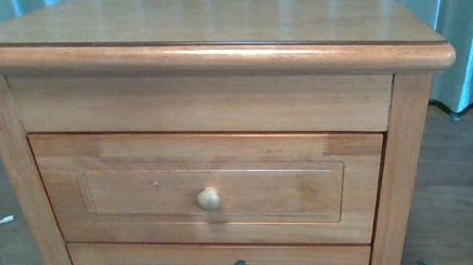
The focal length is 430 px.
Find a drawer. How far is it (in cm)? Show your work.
Pixel: (287, 189)
Edge pixels: (46, 189), (376, 189)
Apparent span = 376 - 46 = 330 px
True span ≈ 37.7 cm
Distance from the camera = focal length * true span / apparent span = 430 * 37.7 / 330 = 49.1 cm
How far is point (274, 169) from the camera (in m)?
0.472
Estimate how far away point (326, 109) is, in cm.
43.6
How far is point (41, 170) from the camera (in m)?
0.478
